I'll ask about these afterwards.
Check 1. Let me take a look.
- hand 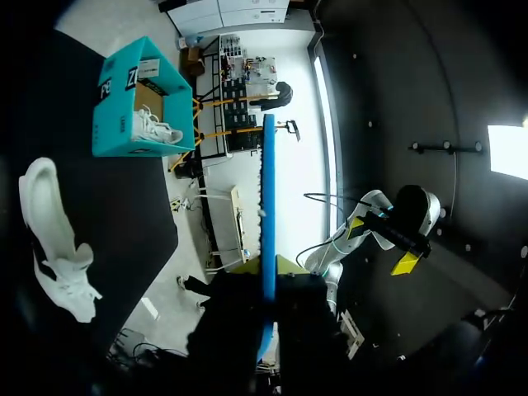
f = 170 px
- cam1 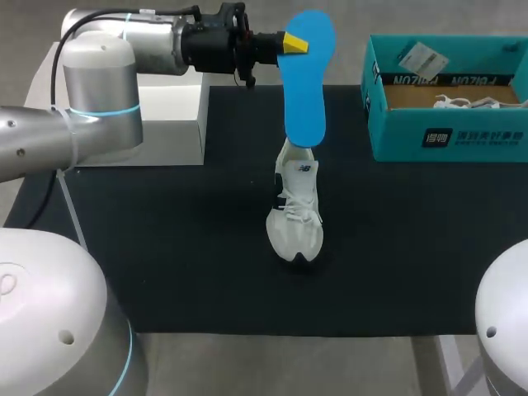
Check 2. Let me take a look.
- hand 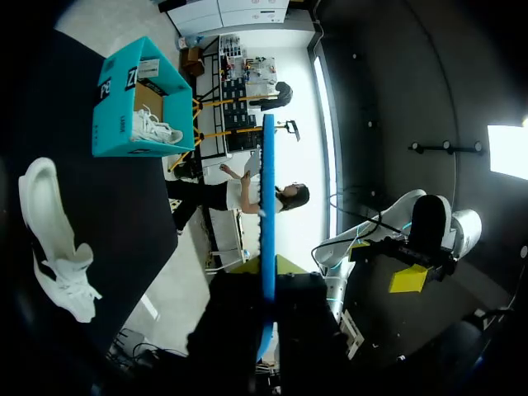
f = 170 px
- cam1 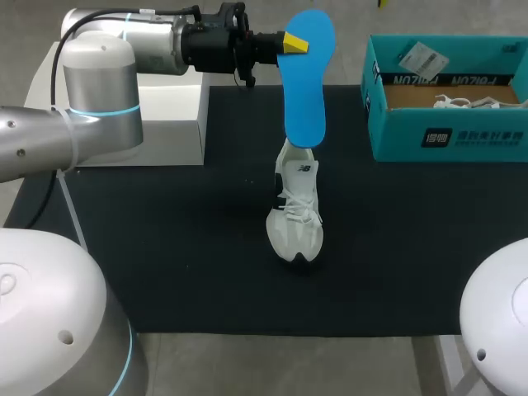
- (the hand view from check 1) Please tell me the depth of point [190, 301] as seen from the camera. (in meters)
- around 1.91 m
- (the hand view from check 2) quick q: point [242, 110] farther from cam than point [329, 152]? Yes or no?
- no
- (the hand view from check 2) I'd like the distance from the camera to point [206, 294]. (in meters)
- around 2.54 m
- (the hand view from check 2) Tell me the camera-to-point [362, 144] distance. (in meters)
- around 2.95 m
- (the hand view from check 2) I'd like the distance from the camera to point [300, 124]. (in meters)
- around 3.11 m
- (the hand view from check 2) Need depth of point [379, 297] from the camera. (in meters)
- around 2.62 m
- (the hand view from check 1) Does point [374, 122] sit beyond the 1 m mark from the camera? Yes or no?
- yes
